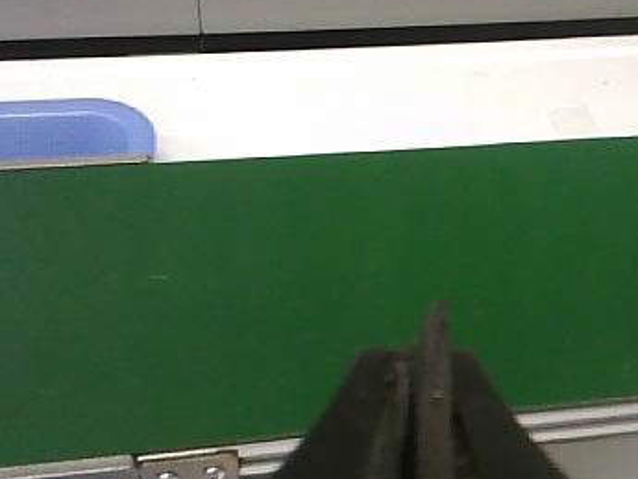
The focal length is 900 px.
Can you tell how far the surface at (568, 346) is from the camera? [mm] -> roughly 359 mm
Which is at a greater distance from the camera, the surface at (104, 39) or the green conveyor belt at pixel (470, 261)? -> the surface at (104, 39)
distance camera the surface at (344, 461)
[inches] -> roughly 3.5 in
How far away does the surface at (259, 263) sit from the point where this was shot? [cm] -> roughly 38.9 cm
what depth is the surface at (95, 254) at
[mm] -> roughly 391 mm
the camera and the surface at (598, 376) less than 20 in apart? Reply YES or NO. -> YES
